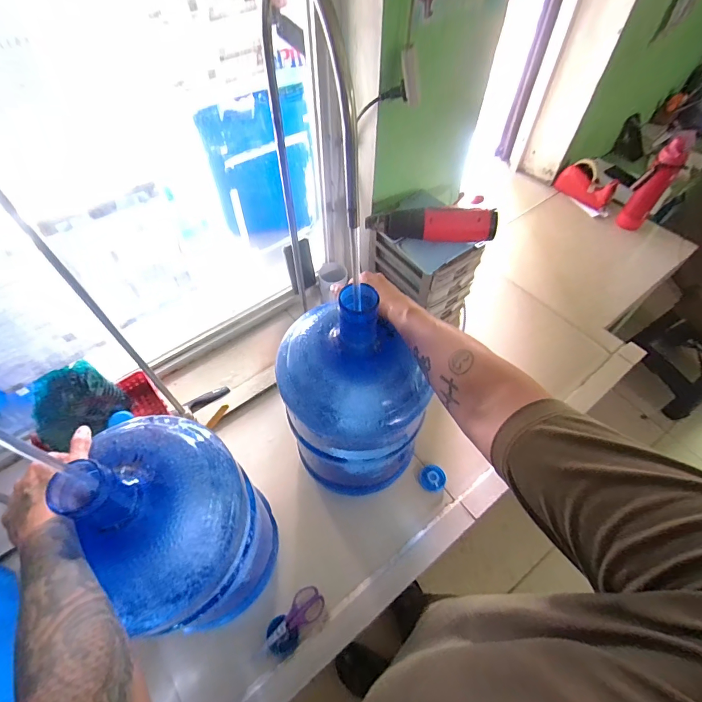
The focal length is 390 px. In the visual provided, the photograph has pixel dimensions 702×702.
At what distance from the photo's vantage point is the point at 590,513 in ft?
0.845

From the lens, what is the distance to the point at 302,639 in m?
0.683

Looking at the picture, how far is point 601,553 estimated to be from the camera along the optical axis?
0.249m

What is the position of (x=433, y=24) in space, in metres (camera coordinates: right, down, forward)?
(0.145, -0.573, 0.683)

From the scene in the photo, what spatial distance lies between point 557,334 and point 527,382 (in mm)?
875

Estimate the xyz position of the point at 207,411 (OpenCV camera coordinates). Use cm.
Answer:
(-33.9, 14.1, 91.7)

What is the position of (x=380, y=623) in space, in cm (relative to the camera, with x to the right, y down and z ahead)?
(9.4, 85.8, 122.7)

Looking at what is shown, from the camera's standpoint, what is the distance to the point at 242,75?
2.204ft

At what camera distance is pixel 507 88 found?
1326 mm

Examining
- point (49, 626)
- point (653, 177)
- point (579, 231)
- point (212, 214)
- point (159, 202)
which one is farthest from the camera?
point (579, 231)

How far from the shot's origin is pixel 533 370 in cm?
114.5

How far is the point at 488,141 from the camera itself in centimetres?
147.9

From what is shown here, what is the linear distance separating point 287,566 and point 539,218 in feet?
4.213

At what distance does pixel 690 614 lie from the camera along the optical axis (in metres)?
0.190

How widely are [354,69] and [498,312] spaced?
31.30 inches

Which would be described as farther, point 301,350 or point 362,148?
point 362,148

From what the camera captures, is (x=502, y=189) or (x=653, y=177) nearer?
(x=653, y=177)

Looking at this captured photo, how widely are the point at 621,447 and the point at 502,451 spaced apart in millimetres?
84

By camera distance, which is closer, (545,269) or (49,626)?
(49,626)

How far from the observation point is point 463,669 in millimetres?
309

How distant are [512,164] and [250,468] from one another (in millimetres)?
1404

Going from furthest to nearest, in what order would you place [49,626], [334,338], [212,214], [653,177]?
[653,177], [212,214], [334,338], [49,626]

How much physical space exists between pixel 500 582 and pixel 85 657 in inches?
54.21
